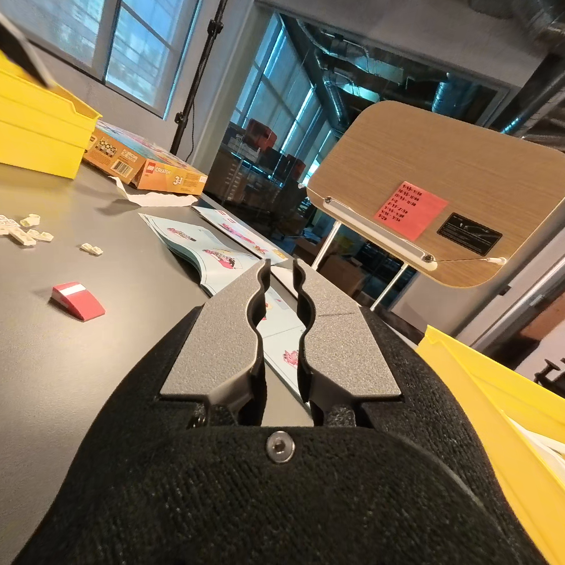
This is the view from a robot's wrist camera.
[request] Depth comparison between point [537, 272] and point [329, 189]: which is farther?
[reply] point [537, 272]
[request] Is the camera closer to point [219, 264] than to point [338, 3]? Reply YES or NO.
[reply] YES
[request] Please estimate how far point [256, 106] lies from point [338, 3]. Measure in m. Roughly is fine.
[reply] approximately 1.97 meters
